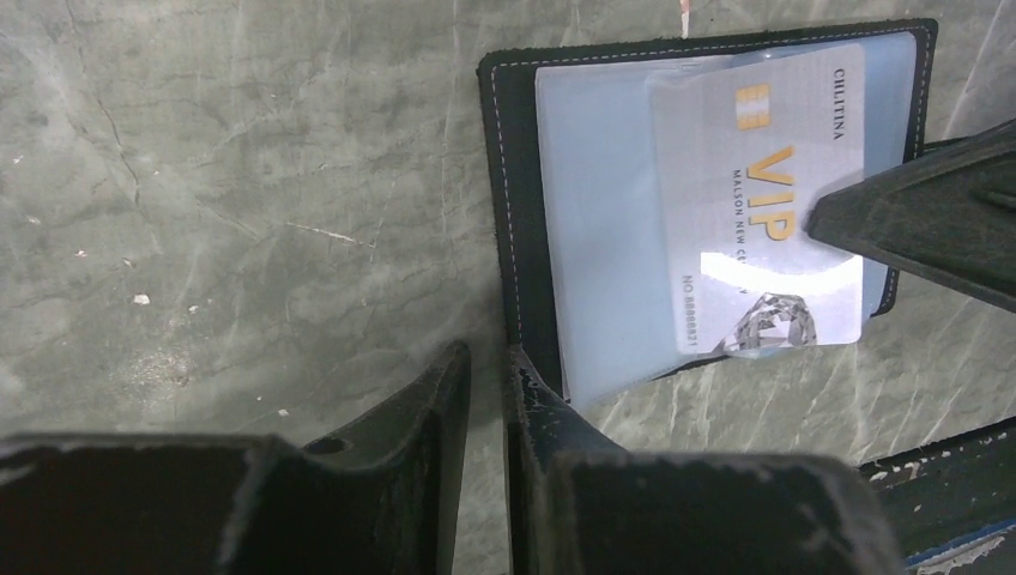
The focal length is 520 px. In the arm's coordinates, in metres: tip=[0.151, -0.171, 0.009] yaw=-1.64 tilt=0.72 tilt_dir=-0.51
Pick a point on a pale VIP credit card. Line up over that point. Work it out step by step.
Pale VIP credit card: at (760, 122)
Spot straight below the gripper: (480, 345)
Error right in the picture ≈ 0.078 m
Error up in the picture ≈ 0.066 m
Picture right, in the arm's axes = (cos(yaw), sin(yaw)) = (cos(-1.64), sin(-1.64)) = (-0.069, -0.998)
Picture up, in the arm's axes = (-sin(yaw), cos(yaw)) = (0.998, -0.069)
Move = error right * picture right + error up * picture up = 0.078 * (-0.069, -0.998) + 0.066 * (0.998, -0.069) = (0.060, -0.082) m
New position = tip + move = (0.151, -0.171) + (0.060, -0.082) = (0.211, -0.253) m
Length of the move = sqrt(0.060^2 + (-0.082)^2) = 0.102 m
Already lined up (within 0.02 m)? 0.102 >= 0.02, so no
